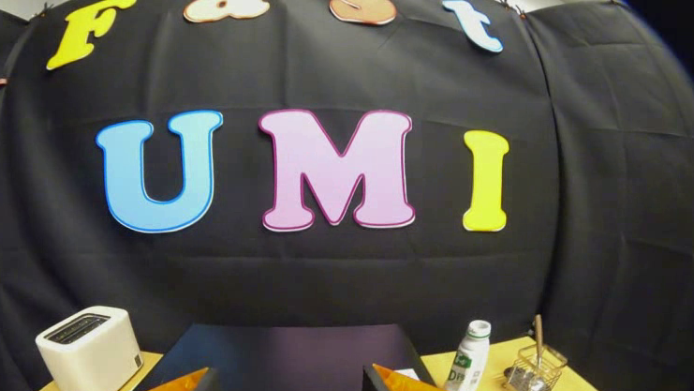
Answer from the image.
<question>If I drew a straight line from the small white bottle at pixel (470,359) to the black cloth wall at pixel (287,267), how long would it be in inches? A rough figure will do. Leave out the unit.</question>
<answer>18</answer>
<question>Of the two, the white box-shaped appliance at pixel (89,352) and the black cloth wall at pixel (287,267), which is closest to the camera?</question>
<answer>white box-shaped appliance</answer>
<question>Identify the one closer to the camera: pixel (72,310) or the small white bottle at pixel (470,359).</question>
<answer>small white bottle at pixel (470,359)</answer>
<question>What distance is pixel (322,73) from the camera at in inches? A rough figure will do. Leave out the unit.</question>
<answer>29</answer>
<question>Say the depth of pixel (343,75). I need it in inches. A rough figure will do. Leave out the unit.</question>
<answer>29</answer>
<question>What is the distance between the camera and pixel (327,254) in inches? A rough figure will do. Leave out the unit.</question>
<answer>27</answer>
